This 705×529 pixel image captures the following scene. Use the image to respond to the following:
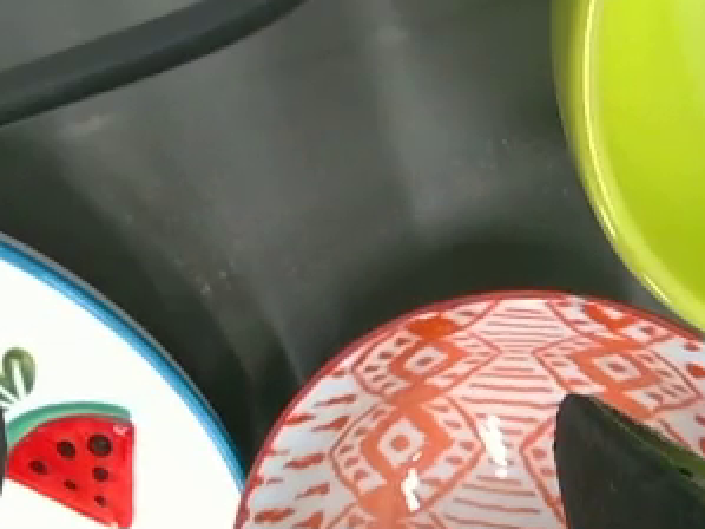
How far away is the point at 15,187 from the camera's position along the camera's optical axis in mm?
182

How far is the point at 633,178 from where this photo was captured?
14.8 cm

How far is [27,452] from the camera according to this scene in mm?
199

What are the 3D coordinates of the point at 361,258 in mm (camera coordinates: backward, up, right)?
(-199, 1, 2)

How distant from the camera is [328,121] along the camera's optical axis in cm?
18.4

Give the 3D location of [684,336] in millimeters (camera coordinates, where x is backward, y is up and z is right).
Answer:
(-177, -14, 62)

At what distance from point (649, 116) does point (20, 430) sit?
143mm

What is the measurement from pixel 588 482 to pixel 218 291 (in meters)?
0.093

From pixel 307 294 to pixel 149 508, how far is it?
0.203 feet

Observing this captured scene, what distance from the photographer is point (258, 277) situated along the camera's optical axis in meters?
0.197

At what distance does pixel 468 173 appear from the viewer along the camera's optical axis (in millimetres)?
193

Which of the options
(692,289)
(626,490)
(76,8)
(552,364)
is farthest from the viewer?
(552,364)

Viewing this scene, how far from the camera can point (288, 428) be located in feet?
0.617

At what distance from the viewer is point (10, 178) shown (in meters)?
0.181

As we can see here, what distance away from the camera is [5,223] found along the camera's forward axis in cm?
18.5

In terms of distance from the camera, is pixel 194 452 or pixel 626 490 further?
pixel 194 452

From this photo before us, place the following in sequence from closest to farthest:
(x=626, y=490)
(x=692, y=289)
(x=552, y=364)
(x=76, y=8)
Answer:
(x=626, y=490) < (x=692, y=289) < (x=76, y=8) < (x=552, y=364)

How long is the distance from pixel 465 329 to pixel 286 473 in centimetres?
4.8

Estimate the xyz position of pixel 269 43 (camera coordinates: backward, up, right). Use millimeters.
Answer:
(-177, 42, -16)

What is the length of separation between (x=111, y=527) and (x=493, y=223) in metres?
0.111

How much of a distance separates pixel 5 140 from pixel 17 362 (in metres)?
0.046

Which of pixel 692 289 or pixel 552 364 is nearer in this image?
pixel 692 289

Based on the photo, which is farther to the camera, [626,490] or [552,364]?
[552,364]
